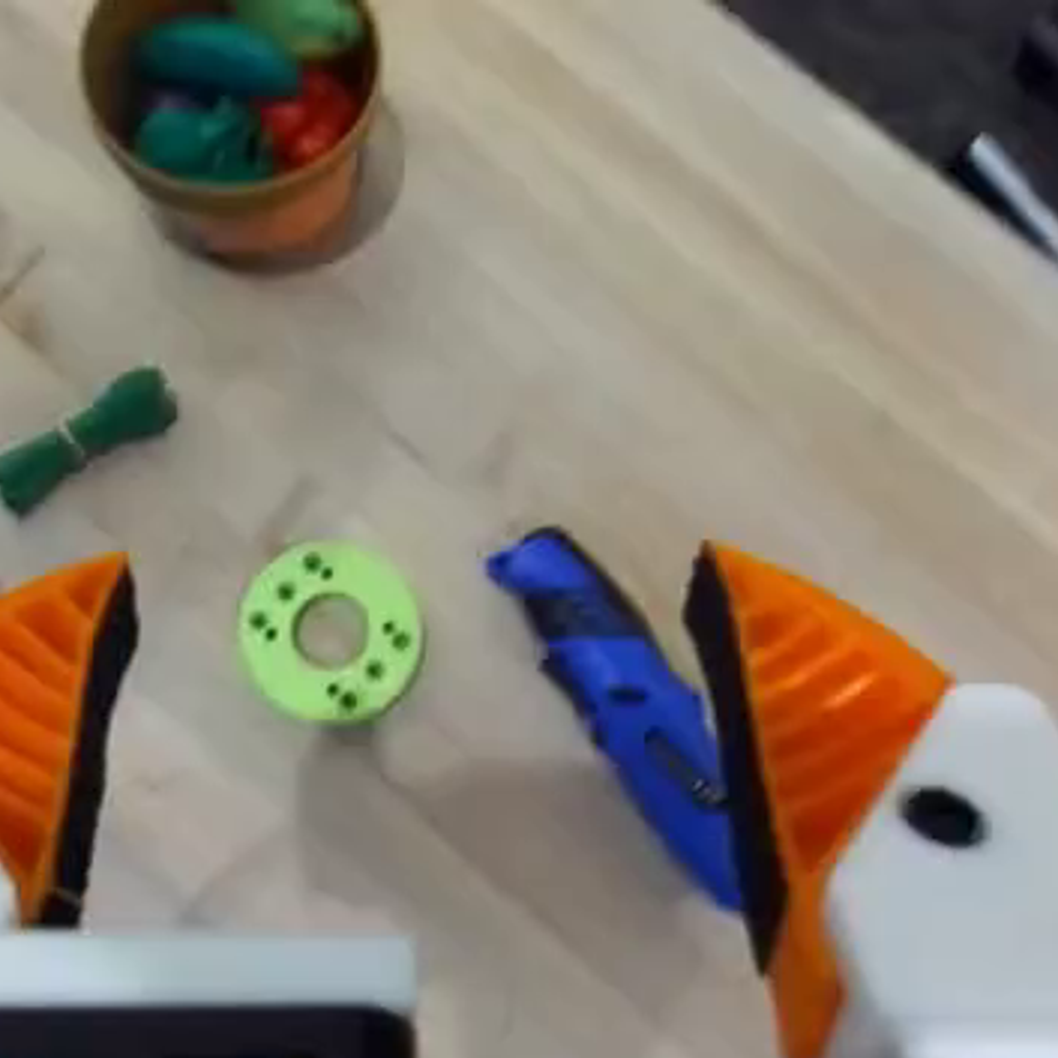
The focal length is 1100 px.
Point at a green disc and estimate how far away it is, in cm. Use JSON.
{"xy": [325, 693], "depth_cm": 52.2}
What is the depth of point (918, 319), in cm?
59.3
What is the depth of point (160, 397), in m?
0.549
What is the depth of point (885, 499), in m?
0.572
